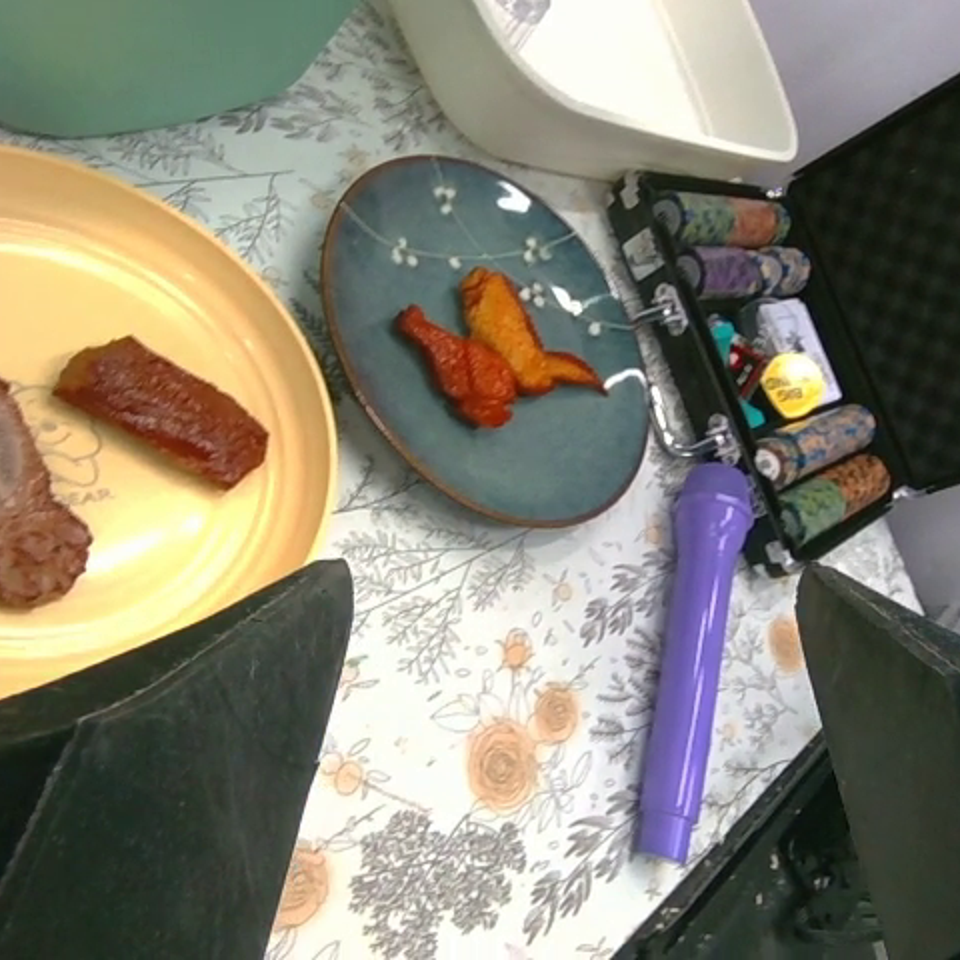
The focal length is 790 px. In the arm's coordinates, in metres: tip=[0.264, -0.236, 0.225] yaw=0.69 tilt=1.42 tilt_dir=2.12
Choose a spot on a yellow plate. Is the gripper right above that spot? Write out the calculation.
Yellow plate: at (75, 261)
Where the gripper would land: (196, 729)
Gap right in the image ≈ -0.087 m
Gap up in the image ≈ 0.159 m
Image right, in the arm's axes = (cos(yaw), sin(yaw)) = (cos(0.69), sin(0.69)) = (0.771, 0.637)
Image up, in the arm's axes = (-sin(yaw), cos(yaw)) = (-0.637, 0.771)
Move = gap right · image right + gap up · image up = -0.087 · (0.771, 0.637) + 0.159 · (-0.637, 0.771) = (-0.168, 0.067) m
Goal = tip + move = (0.264, -0.236) + (-0.168, 0.067) = (0.096, -0.169) m
Distance to move = √((-0.168)² + 0.067²) = 0.181 m
Lined up (within 0.02 m)? 0.181 ≥ 0.02, so no
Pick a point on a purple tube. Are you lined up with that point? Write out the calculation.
Purple tube: at (715, 515)
Where the gripper would land: (196, 729)
Gap right in the image ≈ 0.253 m
Gap up in the image ≈ 0.154 m
Image right, in the arm's axes = (cos(yaw), sin(yaw)) = (cos(0.69), sin(0.69)) = (0.771, 0.637)
Image up, in the arm's axes = (-sin(yaw), cos(yaw)) = (-0.637, 0.771)
Move = gap right · image right + gap up · image up = 0.253 · (0.771, 0.637) + 0.154 · (-0.637, 0.771) = (0.097, 0.280) m
Goal = tip + move = (0.264, -0.236) + (0.097, 0.280) = (0.361, 0.044) m
Distance to move = √(0.097² + 0.280²) = 0.296 m
Lined up (within 0.02 m)? 0.296 ≥ 0.02, so no
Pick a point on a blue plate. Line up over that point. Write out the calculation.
Blue plate: at (423, 221)
Where the gripper would land: (196, 729)
Gap right in the image ≈ 0.047 m
Gap up in the image ≈ 0.266 m
Image right, in the arm's axes = (cos(yaw), sin(yaw)) = (cos(0.69), sin(0.69)) = (0.771, 0.637)
Image up, in the arm's axes = (-sin(yaw), cos(yaw)) = (-0.637, 0.771)
Move = gap right · image right + gap up · image up = 0.047 · (0.771, 0.637) + 0.266 · (-0.637, 0.771) = (-0.133, 0.235) m
Goal = tip + move = (0.264, -0.236) + (-0.133, 0.235) = (0.131, -0.001) m
Distance to move = √((-0.133)² + 0.235²) = 0.270 m
Lined up already (within 0.02 m)? 0.270 ≥ 0.02, so no
